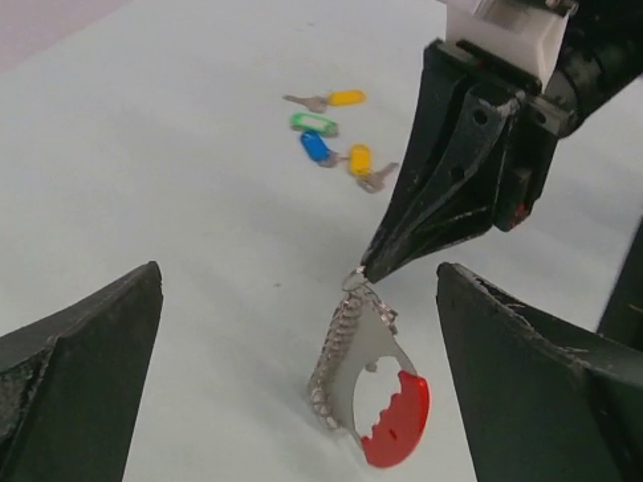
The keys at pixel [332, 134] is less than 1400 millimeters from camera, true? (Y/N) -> Y
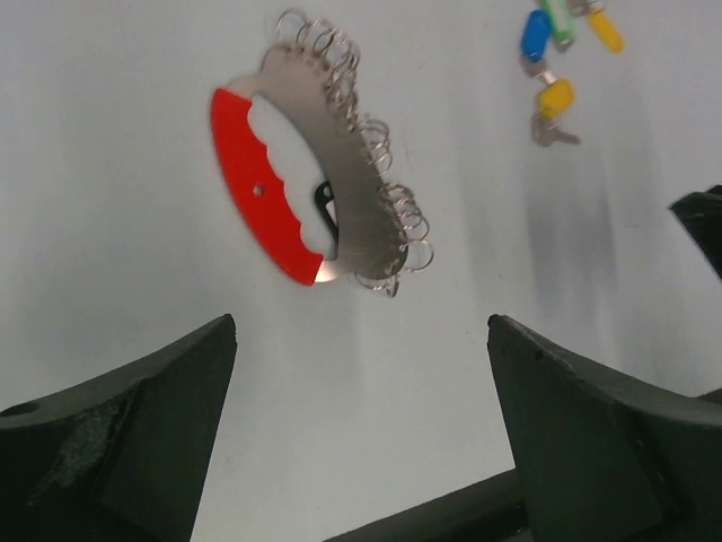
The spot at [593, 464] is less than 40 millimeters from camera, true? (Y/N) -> N
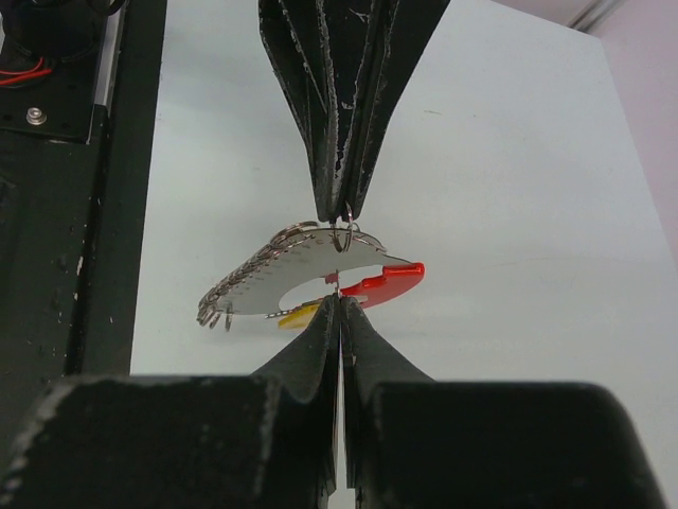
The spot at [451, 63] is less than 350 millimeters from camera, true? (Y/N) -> N
